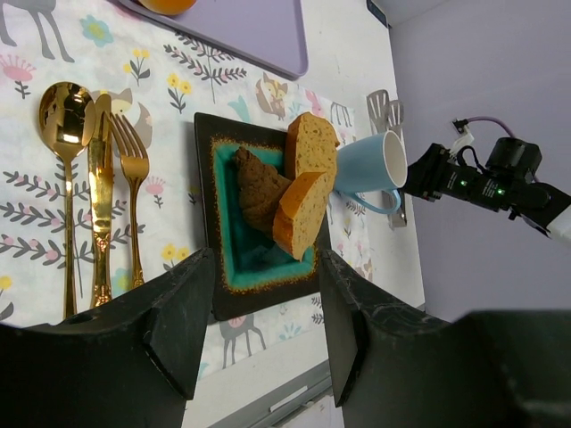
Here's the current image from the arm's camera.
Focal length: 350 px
Q1. Is it the case that point (x=514, y=150) is closer to the camera than the slices @ (x=302, y=214)? Reply YES or NO.
A1. NO

Q2. What's the distance to the dark brown croissant-like roll @ (x=259, y=183) from the camera position, in centimetres?
A2. Approximately 36.9 centimeters.

Q3. Would point (x=385, y=81) be more than 100 centimeters from the camera in this shot? Reply YES or NO.
A3. NO

Q4. I need to know if point (x=148, y=308) is closer than 3.4 centimeters to the camera. Reply YES or NO.
A4. NO

Q5. Is point (x=219, y=203) at less than 70 centimeters from the camera? Reply YES or NO.
A5. YES

Q6. Is point (x=157, y=166) further back in the scene than point (x=17, y=154)? Reply YES or NO.
A6. YES

Q7. The slices @ (x=302, y=214) and point (x=17, y=154): distance, in centimetres?
A7. About 23.3 centimeters, straight-line.

